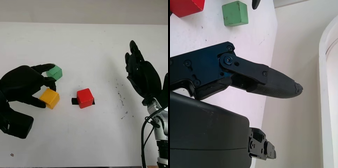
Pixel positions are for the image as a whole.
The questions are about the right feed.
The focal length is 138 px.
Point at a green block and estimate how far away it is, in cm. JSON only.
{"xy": [235, 13], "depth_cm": 33.1}
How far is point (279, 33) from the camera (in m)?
1.32
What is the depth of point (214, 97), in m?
0.33
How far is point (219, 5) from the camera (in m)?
0.33
